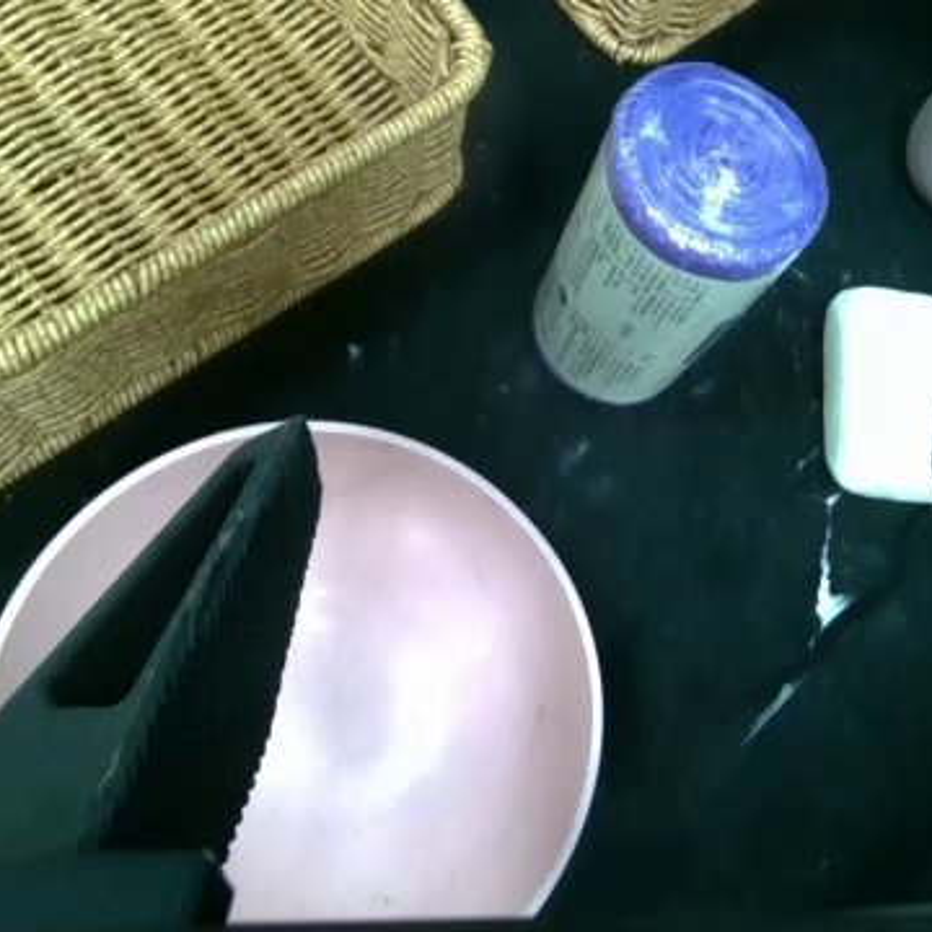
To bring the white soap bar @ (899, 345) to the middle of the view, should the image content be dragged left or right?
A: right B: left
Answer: B
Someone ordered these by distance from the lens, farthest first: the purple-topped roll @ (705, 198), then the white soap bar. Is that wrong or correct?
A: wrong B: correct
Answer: A
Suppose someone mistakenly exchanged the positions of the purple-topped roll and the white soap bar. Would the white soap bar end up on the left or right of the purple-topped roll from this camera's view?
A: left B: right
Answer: A
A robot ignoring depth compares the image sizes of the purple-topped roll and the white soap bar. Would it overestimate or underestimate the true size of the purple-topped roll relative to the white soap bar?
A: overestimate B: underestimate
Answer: A
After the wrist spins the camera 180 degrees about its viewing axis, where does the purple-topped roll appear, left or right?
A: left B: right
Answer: A
